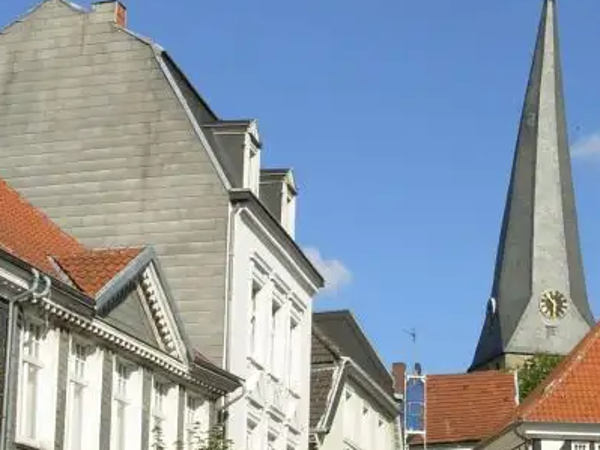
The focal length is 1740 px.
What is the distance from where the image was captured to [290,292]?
41.0m

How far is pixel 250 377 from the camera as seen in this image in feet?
122

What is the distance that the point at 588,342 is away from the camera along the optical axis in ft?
196

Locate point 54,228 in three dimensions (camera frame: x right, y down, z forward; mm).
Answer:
(-4670, 65, 33763)

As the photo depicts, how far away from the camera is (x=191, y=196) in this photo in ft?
118

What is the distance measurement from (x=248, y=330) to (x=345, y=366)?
12405 millimetres

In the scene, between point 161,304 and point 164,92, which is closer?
point 161,304

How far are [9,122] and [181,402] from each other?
8348 mm

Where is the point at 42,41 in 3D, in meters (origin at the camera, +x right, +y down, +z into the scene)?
(-5.44, -3.88, 37.67)

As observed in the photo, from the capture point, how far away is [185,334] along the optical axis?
32.5 metres

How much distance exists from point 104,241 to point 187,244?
1827 mm

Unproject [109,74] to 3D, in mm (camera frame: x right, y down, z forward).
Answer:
(-3961, -3125, 36841)

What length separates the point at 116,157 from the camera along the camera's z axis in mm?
36607

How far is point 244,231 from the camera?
3642cm

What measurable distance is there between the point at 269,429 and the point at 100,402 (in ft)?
34.6

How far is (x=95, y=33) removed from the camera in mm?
37084

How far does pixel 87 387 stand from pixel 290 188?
1351cm

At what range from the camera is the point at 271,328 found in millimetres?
39435

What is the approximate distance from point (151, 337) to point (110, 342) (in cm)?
187
